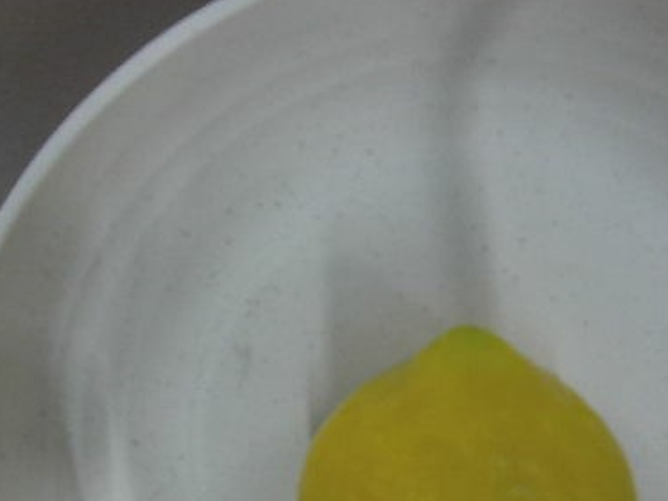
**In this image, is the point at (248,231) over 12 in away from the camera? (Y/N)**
N

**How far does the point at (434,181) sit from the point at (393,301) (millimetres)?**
25 mm

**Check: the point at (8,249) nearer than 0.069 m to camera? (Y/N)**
N

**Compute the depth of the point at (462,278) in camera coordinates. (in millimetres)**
162 mm

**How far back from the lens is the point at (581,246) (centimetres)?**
15.9 cm

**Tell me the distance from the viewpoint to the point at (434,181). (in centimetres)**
15.8 cm

